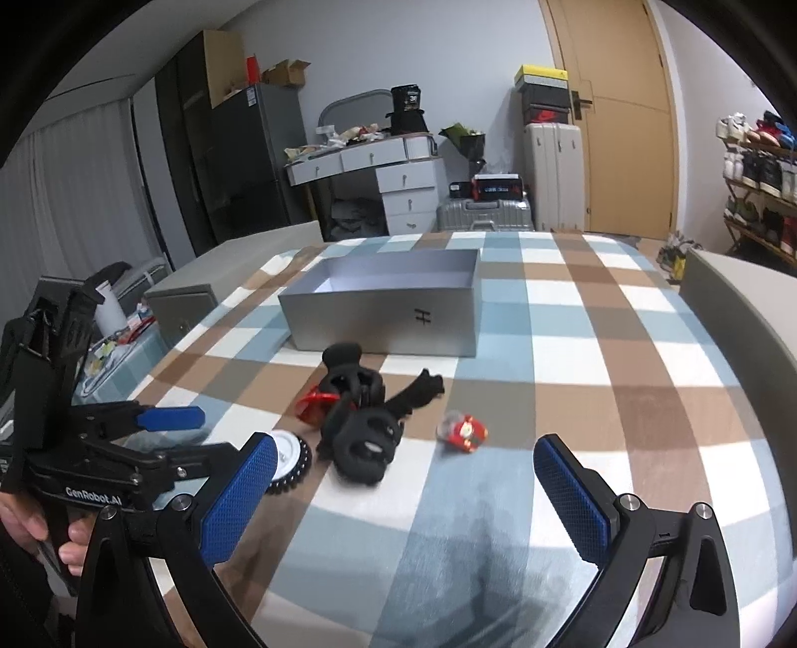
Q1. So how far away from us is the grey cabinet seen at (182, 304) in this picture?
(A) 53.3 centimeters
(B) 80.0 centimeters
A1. A

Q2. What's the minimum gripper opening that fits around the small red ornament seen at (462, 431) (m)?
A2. 0.020 meters.

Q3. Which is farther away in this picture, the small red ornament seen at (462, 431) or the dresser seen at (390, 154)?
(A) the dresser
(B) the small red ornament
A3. A

